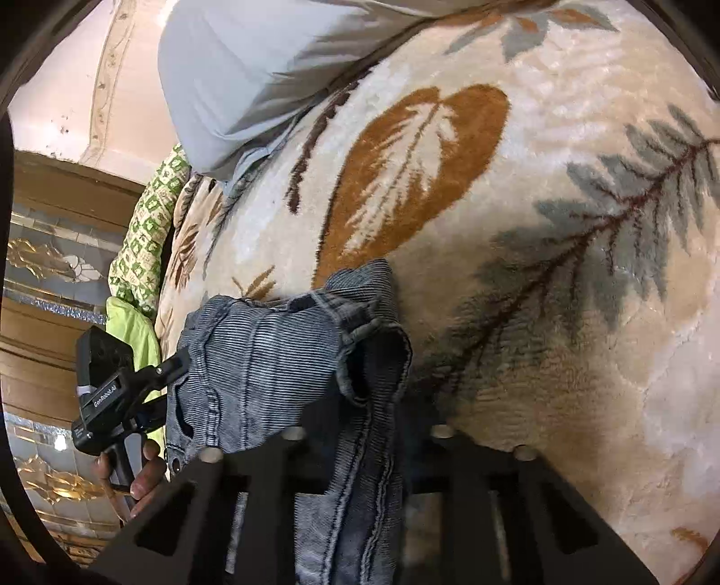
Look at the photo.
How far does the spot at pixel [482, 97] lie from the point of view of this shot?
The spot at pixel [482, 97] sits about 0.119 m away.
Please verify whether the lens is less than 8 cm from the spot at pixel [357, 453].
No.
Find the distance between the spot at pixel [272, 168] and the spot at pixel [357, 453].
Roughly 0.301 m.
